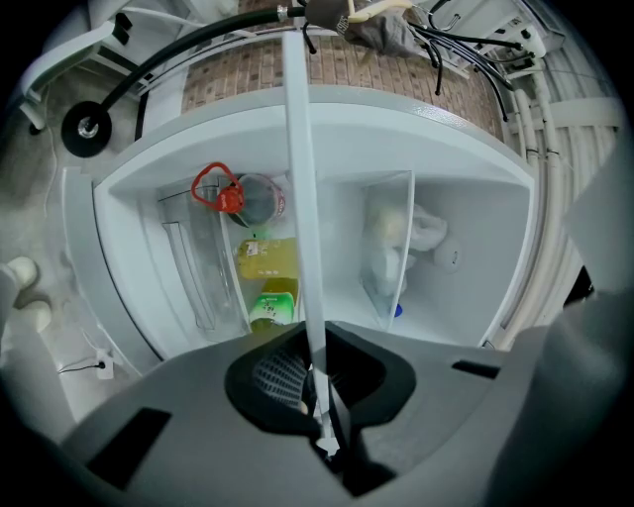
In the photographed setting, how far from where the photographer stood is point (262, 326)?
313mm

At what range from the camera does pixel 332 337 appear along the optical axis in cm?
8.6

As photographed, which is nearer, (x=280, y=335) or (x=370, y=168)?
(x=280, y=335)

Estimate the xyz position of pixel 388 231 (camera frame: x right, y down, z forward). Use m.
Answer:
(0.202, -0.060, 0.394)

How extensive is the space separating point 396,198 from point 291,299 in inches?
15.50

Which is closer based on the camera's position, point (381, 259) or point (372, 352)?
point (372, 352)

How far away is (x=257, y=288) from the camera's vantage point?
0.400 meters

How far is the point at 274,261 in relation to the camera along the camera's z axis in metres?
0.319

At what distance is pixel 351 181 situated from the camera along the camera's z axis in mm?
490

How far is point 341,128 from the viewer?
12.9cm

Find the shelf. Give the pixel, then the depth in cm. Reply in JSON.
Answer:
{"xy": [297, 188], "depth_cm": 6.6}

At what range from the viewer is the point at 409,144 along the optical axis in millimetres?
138

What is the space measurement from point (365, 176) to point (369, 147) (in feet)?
0.713

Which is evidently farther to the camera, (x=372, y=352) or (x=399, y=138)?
(x=399, y=138)

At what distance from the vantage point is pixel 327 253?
1.931ft

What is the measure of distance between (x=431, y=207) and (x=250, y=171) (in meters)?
0.523

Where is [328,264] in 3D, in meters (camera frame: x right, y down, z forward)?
(0.046, 0.050, 0.603)

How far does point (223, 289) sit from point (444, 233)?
585 mm
